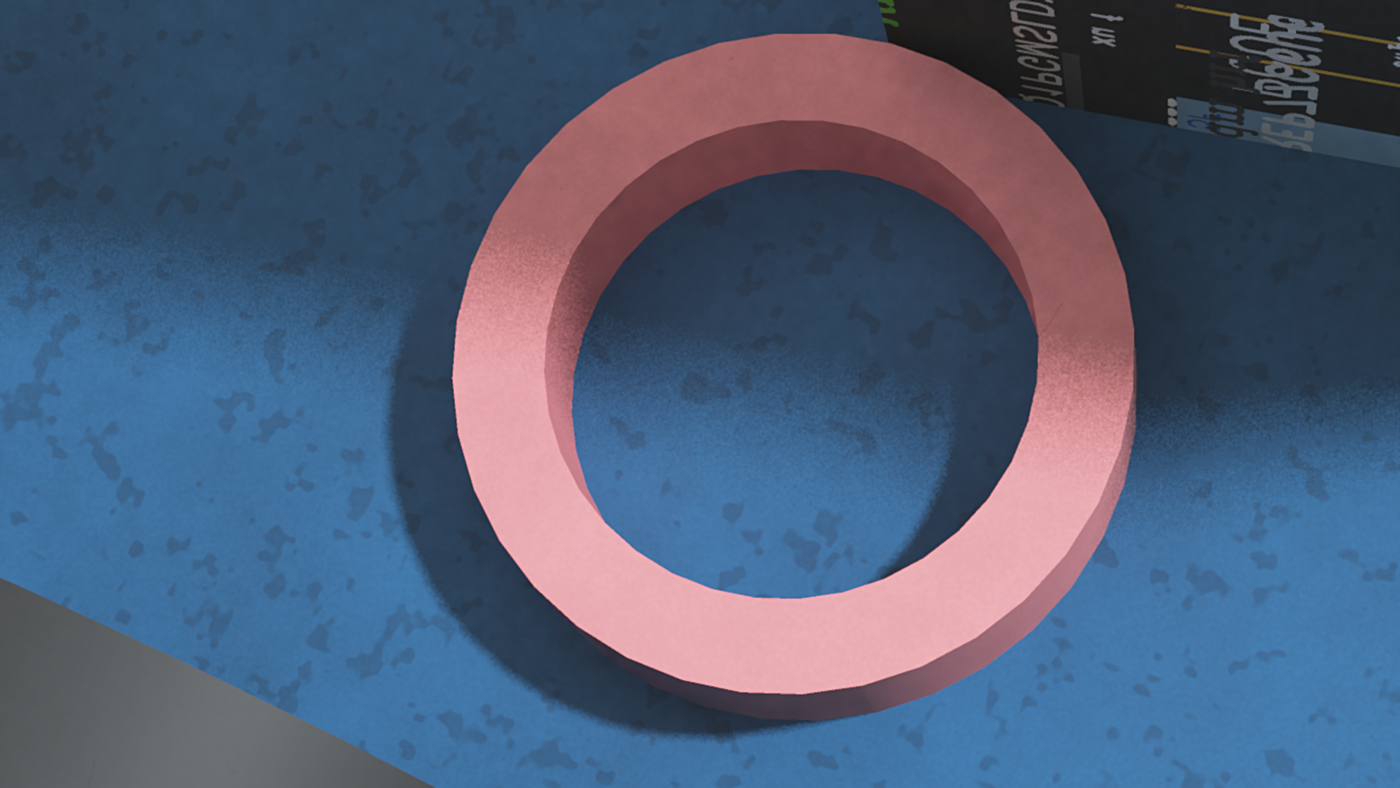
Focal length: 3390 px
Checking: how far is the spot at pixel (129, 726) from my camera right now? 38.2 cm.
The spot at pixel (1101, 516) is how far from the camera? 51.4 cm.
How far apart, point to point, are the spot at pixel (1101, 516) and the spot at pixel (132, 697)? 18.2 cm.
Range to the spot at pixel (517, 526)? 51.6 cm.
